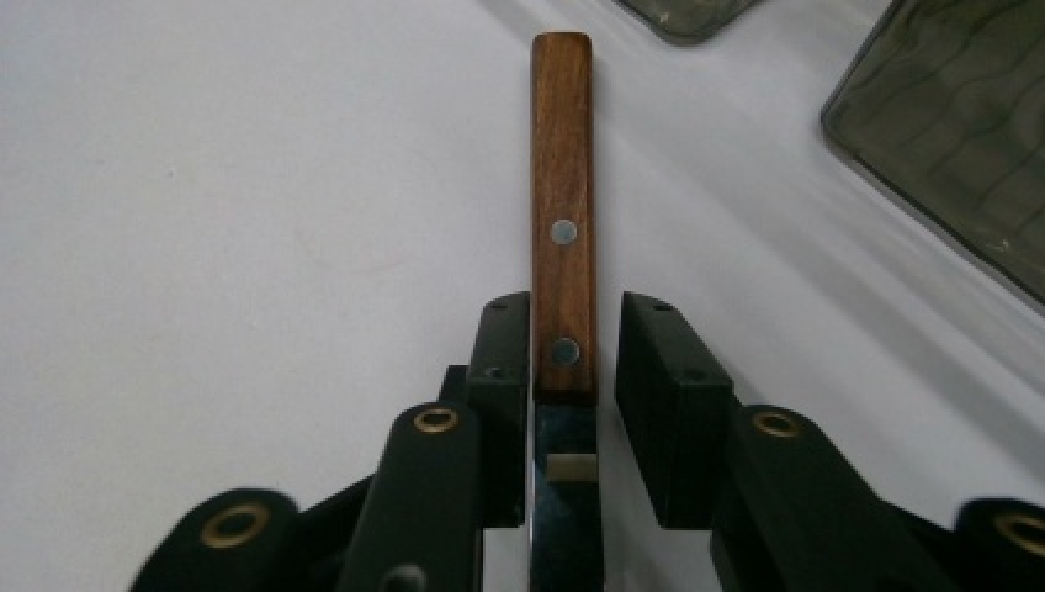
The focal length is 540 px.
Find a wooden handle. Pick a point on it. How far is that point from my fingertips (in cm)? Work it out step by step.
Where the fingertips would meet: pixel (564, 327), depth ≈ 11.2 cm
Wooden handle: pixel (560, 144), depth ≈ 12.7 cm
Ahead = object depth - fingertip depth = 12.7 - 11.2 = 1.5 cm
Right of the fingertips ≈ 0.0 cm
Down from the fingertips ≈ -4.2 cm
Straight-line distance = sqrt(ahead^2 + right^2 + down^2) = sqrt(1.5^2 + 0.0^2 + (-4.2)^2) = 4.5 cm
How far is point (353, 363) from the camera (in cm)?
12.0
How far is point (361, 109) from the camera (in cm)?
14.8
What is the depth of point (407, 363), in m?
0.119
